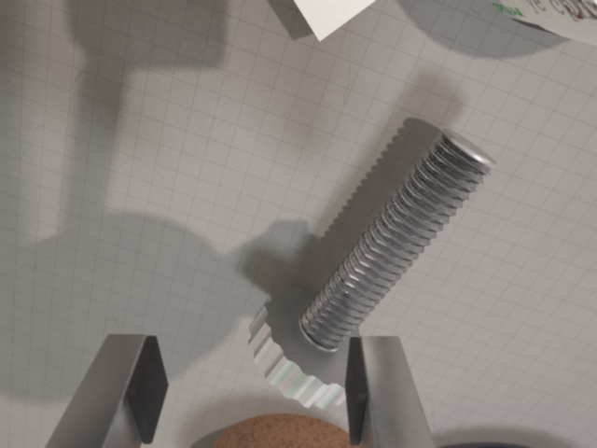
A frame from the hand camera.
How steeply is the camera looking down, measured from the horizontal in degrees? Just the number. 61
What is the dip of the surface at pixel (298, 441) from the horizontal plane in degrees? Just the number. 90
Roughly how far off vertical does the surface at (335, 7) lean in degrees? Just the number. 90
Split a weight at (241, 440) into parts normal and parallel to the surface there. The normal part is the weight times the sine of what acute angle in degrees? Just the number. 0
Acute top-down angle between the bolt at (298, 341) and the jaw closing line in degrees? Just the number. 60
